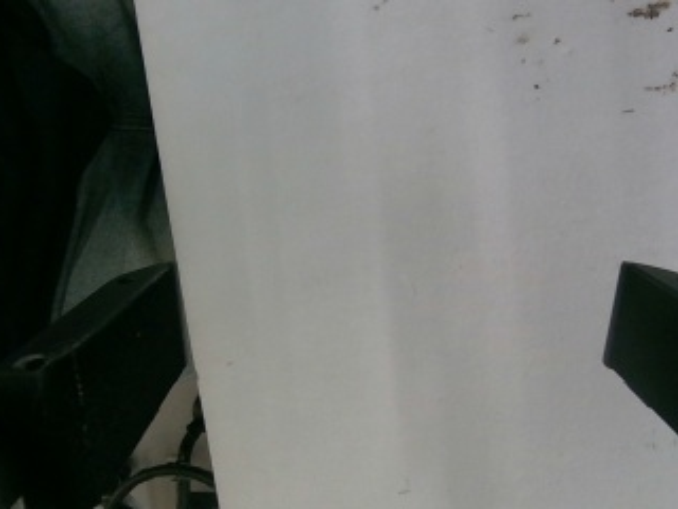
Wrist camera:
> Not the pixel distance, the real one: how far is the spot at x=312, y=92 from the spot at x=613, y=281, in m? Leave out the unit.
0.165
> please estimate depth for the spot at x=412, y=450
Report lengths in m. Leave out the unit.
0.225
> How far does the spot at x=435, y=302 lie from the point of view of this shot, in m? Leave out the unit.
0.218
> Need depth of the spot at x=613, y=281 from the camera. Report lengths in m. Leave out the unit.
0.204
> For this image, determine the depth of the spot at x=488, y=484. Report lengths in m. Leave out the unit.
0.220
